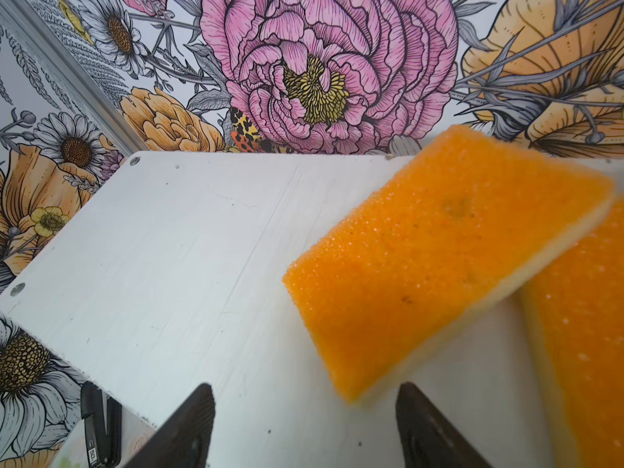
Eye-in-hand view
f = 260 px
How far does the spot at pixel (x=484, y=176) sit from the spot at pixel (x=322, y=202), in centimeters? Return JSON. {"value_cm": 9.7}
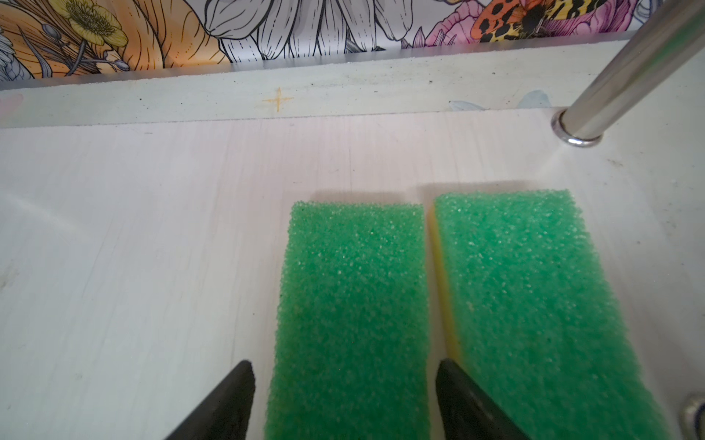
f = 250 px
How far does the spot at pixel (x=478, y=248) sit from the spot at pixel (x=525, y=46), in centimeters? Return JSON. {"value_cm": 35.4}
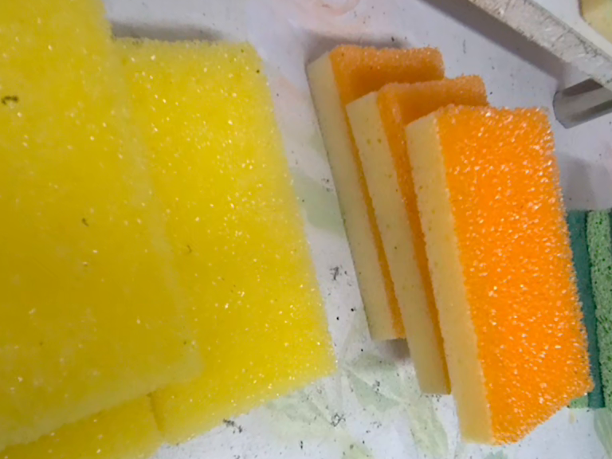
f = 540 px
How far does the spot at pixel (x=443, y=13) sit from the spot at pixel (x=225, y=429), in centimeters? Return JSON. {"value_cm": 24.2}
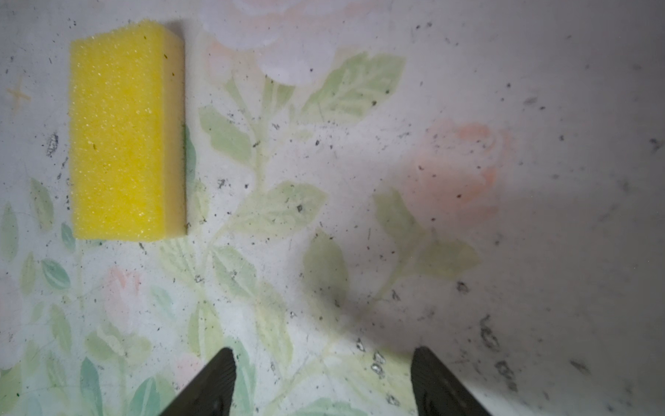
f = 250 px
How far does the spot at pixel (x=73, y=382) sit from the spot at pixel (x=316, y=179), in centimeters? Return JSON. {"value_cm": 24.7}
